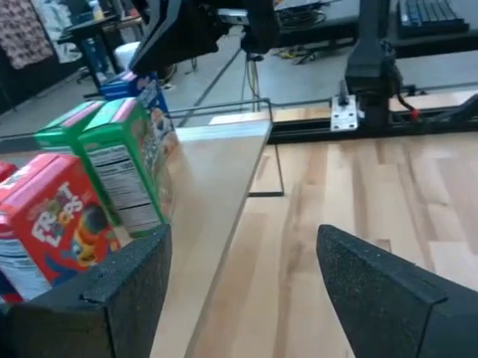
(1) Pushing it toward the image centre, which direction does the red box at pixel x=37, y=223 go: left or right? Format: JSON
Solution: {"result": "right"}
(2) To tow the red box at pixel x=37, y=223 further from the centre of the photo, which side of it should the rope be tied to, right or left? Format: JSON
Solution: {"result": "left"}
